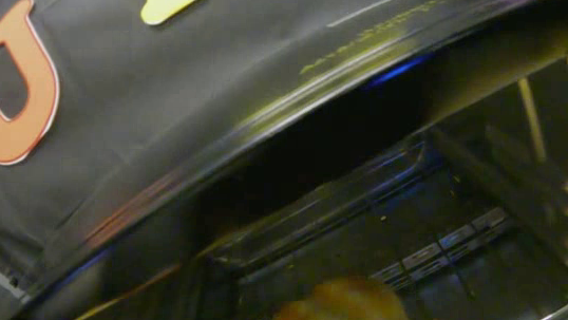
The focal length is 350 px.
distance from camera to the point at <162, 90> in inches?
Answer: 19.2
Which sits further from the lens, the point at <384, 189> or the point at <110, 60>?
Answer: point at <110, 60>
Camera-wise, the point at <96, 109> or the point at <441, 274>, which is closer?
Answer: point at <441, 274>
